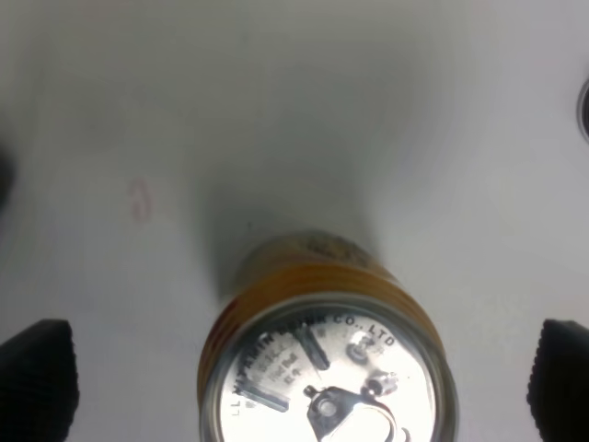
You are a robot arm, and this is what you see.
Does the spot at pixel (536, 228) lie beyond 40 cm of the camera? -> no
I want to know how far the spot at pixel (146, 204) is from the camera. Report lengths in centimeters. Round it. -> 21 cm
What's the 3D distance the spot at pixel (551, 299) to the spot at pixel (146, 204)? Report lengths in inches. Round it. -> 6 in
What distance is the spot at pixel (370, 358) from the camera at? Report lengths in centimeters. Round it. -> 13 cm
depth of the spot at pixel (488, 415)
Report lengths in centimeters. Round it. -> 22 cm
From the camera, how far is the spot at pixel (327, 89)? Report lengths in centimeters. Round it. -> 21 cm
